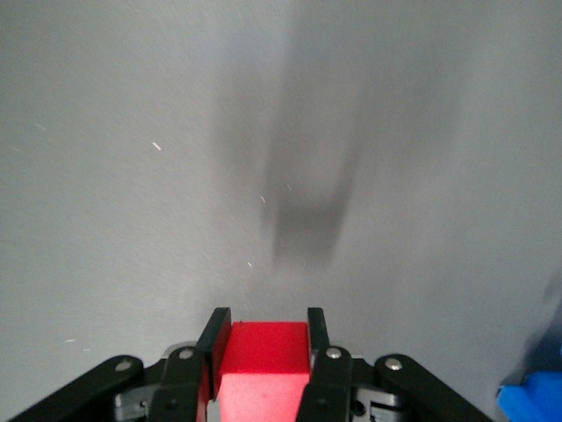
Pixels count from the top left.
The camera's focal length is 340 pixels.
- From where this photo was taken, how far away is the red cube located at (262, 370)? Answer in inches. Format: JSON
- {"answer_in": 5.0}
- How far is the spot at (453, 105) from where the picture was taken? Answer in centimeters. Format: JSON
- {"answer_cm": 20.7}
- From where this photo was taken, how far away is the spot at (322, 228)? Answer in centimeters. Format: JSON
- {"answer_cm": 22.2}
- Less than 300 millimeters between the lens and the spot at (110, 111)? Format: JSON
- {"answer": true}
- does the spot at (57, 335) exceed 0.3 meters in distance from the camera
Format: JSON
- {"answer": false}
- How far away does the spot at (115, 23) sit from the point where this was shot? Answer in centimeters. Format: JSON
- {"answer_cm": 18.2}
